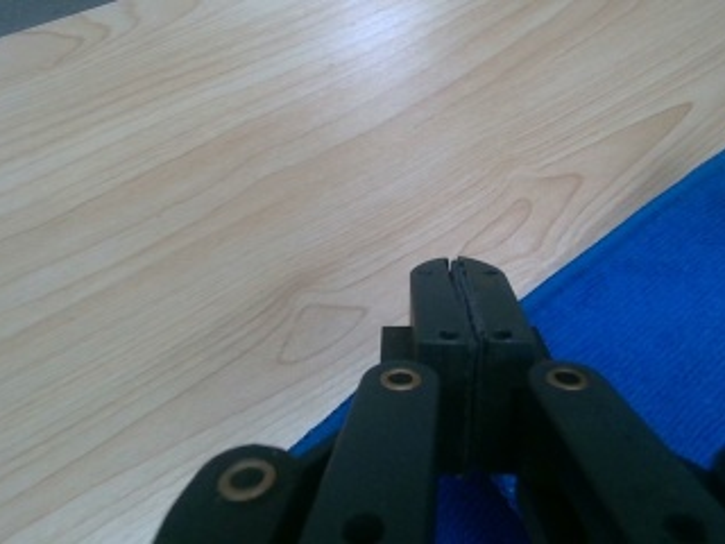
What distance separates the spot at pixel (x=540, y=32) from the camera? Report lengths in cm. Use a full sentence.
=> The camera is separated from the spot at pixel (x=540, y=32) by 22.2 centimetres.
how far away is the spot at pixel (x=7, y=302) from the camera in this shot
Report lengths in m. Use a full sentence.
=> In this image, the depth of the spot at pixel (x=7, y=302) is roughly 0.160 metres.
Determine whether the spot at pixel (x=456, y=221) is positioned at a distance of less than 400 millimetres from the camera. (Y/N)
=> Y
